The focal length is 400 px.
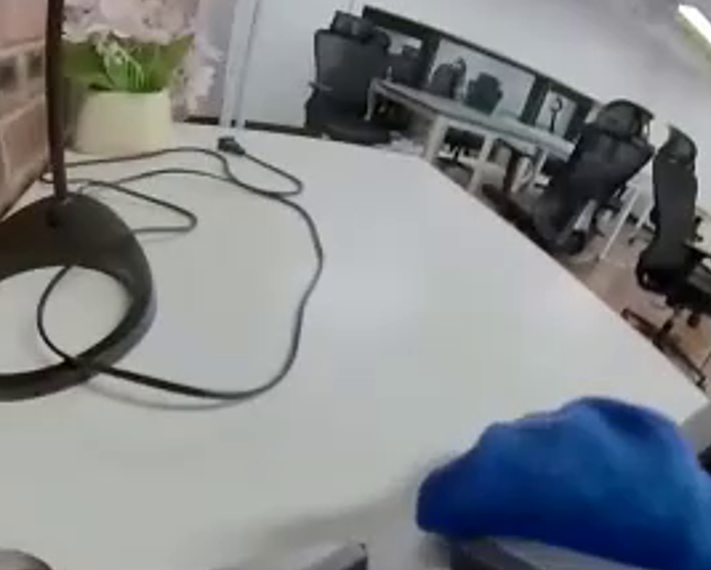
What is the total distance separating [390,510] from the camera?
16.2 cm

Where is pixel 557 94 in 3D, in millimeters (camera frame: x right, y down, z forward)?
(2178, -2194, 4002)

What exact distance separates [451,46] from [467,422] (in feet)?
14.291

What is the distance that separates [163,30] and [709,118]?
5643 millimetres

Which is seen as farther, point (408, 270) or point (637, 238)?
point (637, 238)

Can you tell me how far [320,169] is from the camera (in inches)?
22.94

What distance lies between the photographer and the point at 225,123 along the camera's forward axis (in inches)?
138.94

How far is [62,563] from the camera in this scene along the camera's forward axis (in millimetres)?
114

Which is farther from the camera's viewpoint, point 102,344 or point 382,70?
point 382,70

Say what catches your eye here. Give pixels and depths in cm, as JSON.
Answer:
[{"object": "cloth", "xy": [589, 486], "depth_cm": 8.6}]

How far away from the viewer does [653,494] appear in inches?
3.10

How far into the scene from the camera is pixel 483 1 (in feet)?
11.291

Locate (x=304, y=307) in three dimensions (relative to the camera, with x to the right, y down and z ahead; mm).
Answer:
(-36, 15, 283)

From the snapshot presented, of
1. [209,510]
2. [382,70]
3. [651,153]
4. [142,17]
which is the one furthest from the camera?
[382,70]

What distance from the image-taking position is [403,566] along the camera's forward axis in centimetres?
14.0

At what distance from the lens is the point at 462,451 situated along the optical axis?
7.83 inches

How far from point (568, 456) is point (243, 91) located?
3.789m

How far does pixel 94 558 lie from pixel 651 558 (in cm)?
18.6
